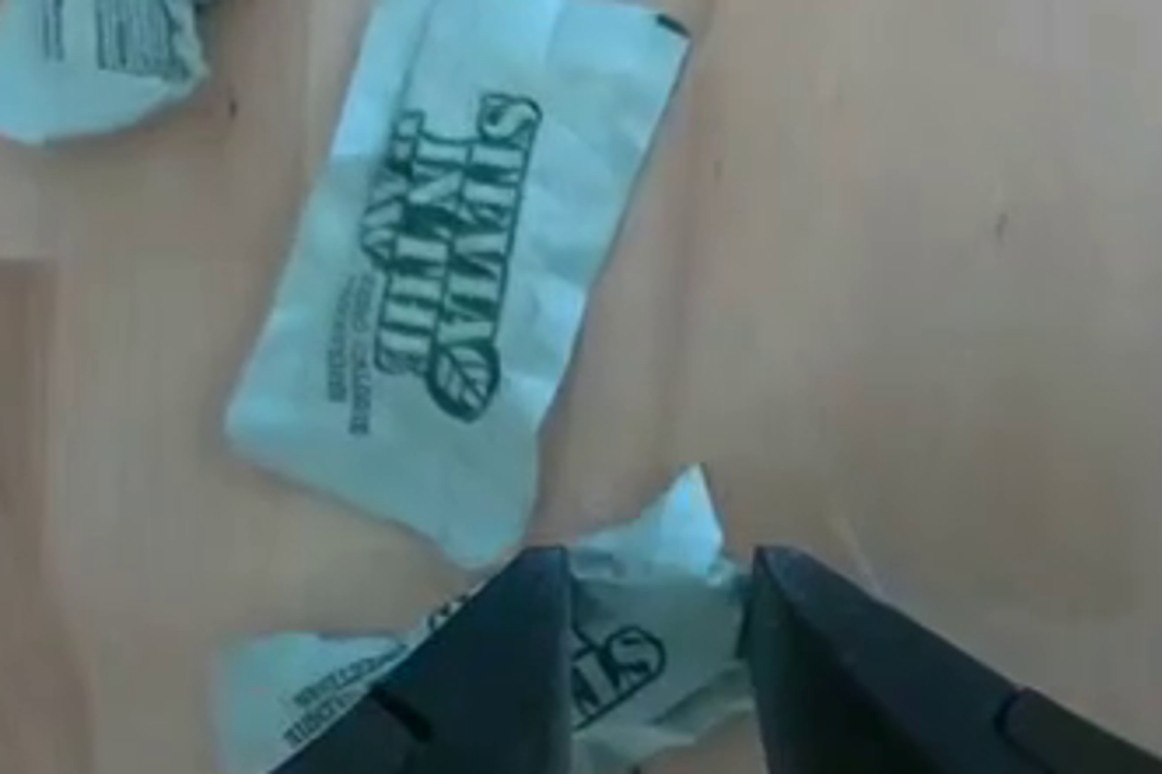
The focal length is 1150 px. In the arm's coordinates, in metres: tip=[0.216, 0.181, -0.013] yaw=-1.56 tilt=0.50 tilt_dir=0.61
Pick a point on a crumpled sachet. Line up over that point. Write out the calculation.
Crumpled sachet: pixel (652, 625)
Spot straight below the gripper: (689, 606)
Gap right in the picture ≈ -0.003 m
Gap up in the picture ≈ -0.002 m
Picture right, in the arm's axes = (cos(yaw), sin(yaw)) = (cos(-1.56), sin(-1.56)) = (0.011, -1.000)
Picture up, in the arm's axes = (-sin(yaw), cos(yaw)) = (1.000, 0.011)
Move = gap right × picture right + gap up × picture up = -0.003 × (0.011, -1.000) + (-0.002) × (1.000, 0.011) = (-0.002, 0.003) m
Goal = tip + move = (0.216, 0.181) + (-0.002, 0.003) = (0.214, 0.184) m
Length of the move = √((-0.002)² + 0.003²) = 0.004 m
Already lined up (within 0.02 m)? 0.004 < 0.02, so yes
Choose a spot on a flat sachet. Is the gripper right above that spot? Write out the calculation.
Flat sachet: pixel (456, 264)
Spot straight below the gripper: (689, 606)
Gap right in the picture ≈ -0.024 m
Gap up in the picture ≈ 0.033 m
Picture right, in the arm's axes = (cos(yaw), sin(yaw)) = (cos(-1.56), sin(-1.56)) = (0.011, -1.000)
Picture up, in the arm's axes = (-sin(yaw), cos(yaw)) = (1.000, 0.011)
Move = gap right × picture right + gap up × picture up = -0.024 × (0.011, -1.000) + 0.033 × (1.000, 0.011) = (0.033, 0.024) m
Goal = tip + move = (0.216, 0.181) + (0.033, 0.024) = (0.249, 0.205) m
Length of the move = √(0.033² + 0.024²) = 0.041 m
Lined up (within 0.02 m)? 0.041 ≥ 0.02, so no
